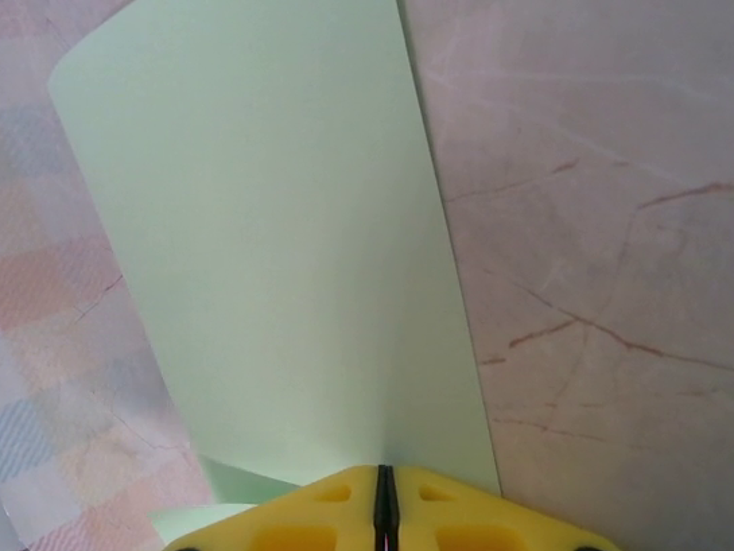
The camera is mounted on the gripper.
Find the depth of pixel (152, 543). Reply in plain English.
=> 217 mm or so.
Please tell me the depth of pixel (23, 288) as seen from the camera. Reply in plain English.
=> Looks like 223 mm.
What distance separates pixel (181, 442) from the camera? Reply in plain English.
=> That's 158 mm.
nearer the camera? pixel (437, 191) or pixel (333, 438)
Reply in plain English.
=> I'd say pixel (437, 191).
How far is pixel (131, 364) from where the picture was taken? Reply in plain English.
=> The camera is 165 mm from pixel (131, 364).
